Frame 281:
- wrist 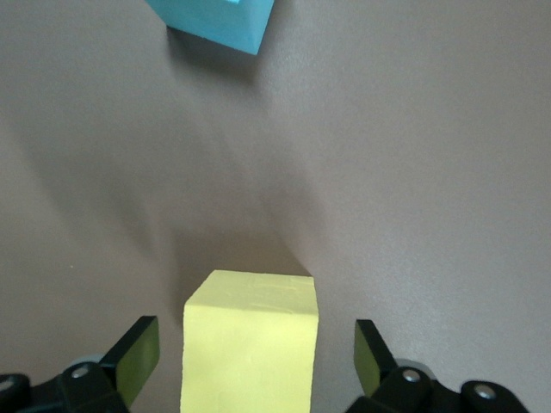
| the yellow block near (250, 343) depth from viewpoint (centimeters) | 16 |
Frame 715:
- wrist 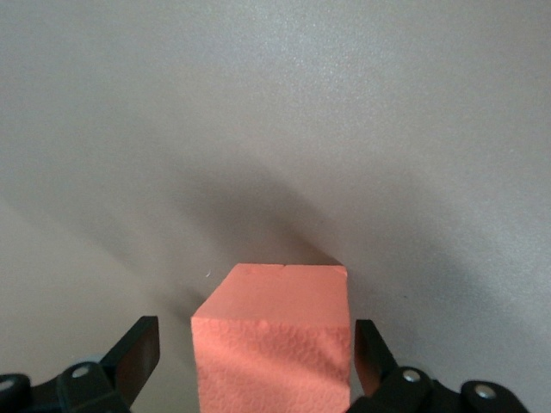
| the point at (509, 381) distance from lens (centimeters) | 18 |
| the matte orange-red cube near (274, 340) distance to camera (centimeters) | 12 |
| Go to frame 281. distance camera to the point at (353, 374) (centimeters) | 22 |
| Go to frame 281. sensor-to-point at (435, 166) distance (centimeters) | 20 |
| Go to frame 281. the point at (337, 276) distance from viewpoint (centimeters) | 21 |
